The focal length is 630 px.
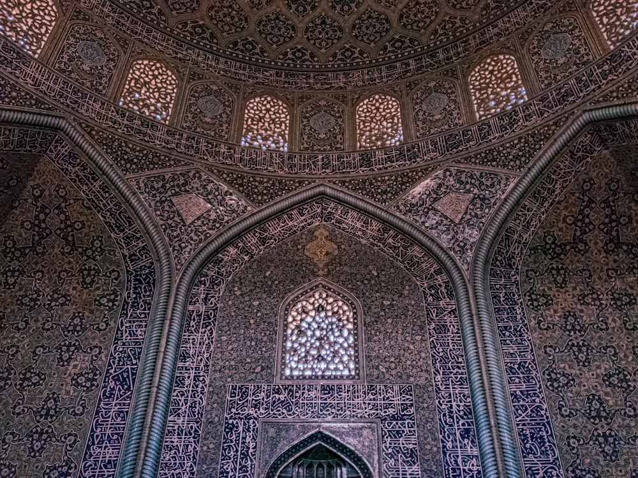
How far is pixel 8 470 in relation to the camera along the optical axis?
6.73 meters

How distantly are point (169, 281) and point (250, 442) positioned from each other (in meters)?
2.32

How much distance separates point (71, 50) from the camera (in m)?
8.51

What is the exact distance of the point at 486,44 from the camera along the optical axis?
9328mm

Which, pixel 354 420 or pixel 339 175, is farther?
pixel 339 175

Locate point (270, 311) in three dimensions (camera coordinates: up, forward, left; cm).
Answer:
(-95, 831, 64)

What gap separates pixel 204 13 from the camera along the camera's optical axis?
9695mm

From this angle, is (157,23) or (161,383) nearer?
(161,383)

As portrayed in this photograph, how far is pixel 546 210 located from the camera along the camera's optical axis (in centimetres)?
823

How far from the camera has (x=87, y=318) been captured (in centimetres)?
793

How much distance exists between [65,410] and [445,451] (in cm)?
430

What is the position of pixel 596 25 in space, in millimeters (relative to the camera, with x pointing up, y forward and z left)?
(2826, 8312, -3665)

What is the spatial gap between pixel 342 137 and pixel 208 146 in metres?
1.98

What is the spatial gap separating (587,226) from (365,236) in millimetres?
2912

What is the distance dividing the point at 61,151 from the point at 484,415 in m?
6.09

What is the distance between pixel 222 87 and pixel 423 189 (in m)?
3.45

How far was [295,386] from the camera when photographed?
7566 millimetres

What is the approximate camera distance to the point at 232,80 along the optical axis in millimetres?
9641

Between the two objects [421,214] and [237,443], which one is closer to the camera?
[237,443]

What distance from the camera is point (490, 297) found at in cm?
801

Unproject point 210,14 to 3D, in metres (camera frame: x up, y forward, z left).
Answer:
(3.48, 9.73, 1.68)
